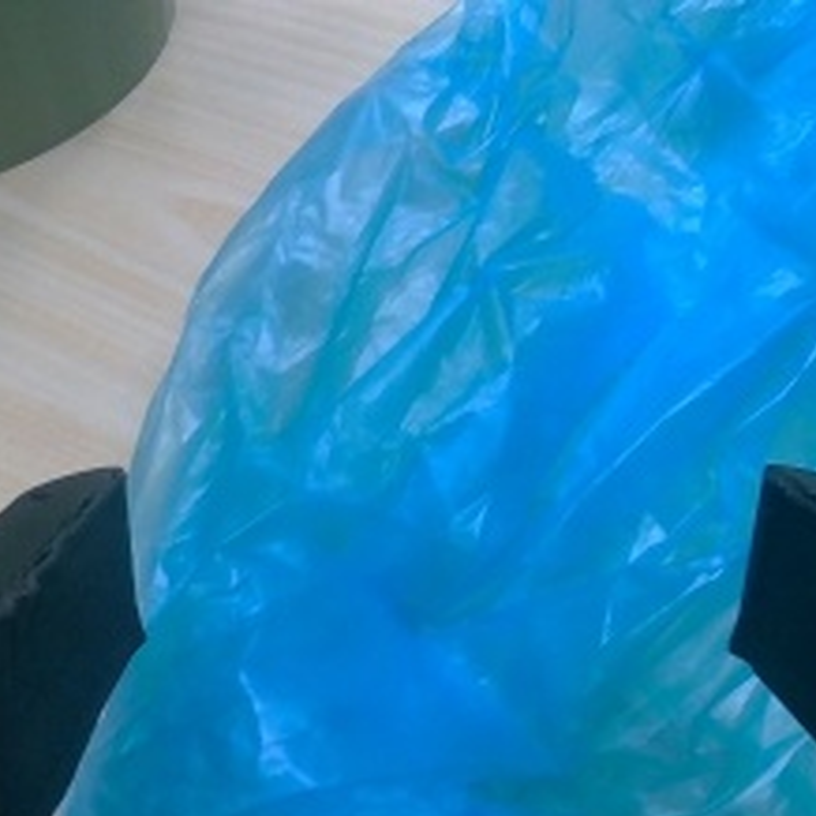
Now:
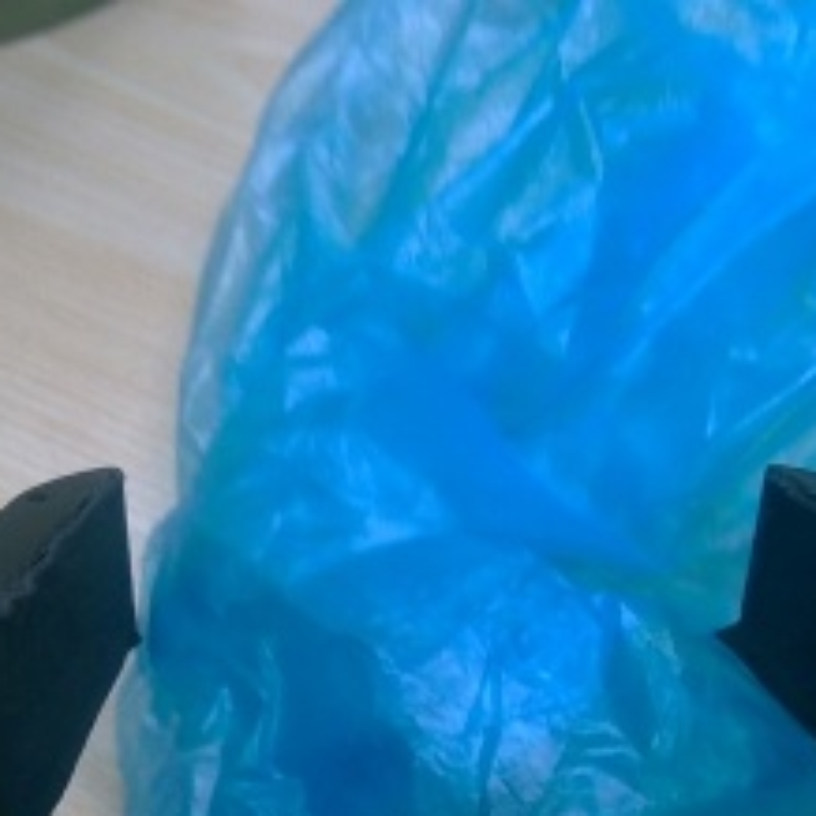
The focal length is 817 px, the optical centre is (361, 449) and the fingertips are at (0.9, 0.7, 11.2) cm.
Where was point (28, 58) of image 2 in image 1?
out of view
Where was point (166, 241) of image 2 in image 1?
[105, 400]
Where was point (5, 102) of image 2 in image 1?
out of view
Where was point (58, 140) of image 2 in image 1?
out of view
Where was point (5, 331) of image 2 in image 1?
out of view
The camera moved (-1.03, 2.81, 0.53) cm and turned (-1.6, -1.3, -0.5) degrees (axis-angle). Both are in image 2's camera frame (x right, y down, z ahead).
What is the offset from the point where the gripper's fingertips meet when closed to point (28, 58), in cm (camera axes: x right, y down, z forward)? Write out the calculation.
In image 1: out of view, so can't triangulate
Depth ≈ 20.2 cm
Right of the camera = (x - centre x) · depth / focal length = (28 - 361) · 20.2 / 817 = -8.2 cm
Down from the camera = (y - centre y) · depth / focal length = (58 - 449) · 20.2 / 817 = -9.7 cm
Offset = (right, down, depth) - fingertips = (-8.2, -9.7, 20.2) - (0.9, 0.7, 11.2) = (-9.1, -10.4, 9.0) cm
Would closing now pinch that exact spot? no
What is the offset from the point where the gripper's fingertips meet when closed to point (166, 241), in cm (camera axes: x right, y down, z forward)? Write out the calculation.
In image 1: (105, 400)
Lens distortion: small
Corrected for the turn = (105, 400) rotated by (1.6, 1.3, 0.5) degrees = (125, 375)
Shift in y = 375 - 241 = 134 px
Pixels from centre = 375 - 449 = -74 px
Depth = (focal length · move down - pixels from centre · move ahead) / shift = (817 · 2.81 - (-74) · 0.53) / 134 = (2295.77 - (-39.22)) / 134 = 2334.99 / 134 = 17.4 cm
Right of the camera = (x - centre x) · depth / focal length = (166 - 361) · 17.4 / 817 = -4.2 cm
Down from the camera = (y - centre y) · depth / focal length = (241 - 449) · 17.4 / 817 = -4.4 cm
Offset = (right, down, depth) - fingertips = (-4.2, -4.4, 17.4) - (0.9, 0.7, 11.2) = (-5.1, -5.1, 6.2) cm
Would closing now pinch that exact spot? no
